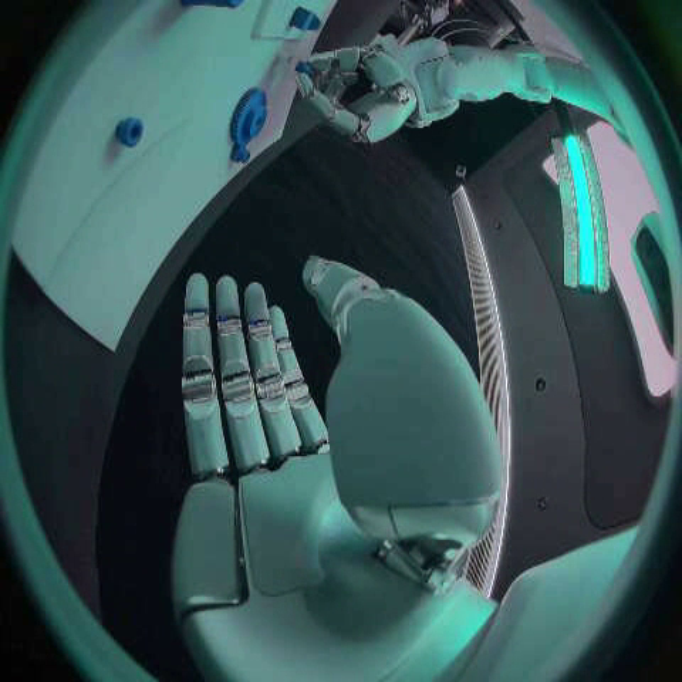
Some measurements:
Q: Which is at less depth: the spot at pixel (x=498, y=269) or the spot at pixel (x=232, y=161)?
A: The spot at pixel (x=232, y=161)
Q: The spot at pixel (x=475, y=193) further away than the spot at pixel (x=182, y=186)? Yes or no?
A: Yes
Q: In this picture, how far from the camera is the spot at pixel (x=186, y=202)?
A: Roughly 0.15m
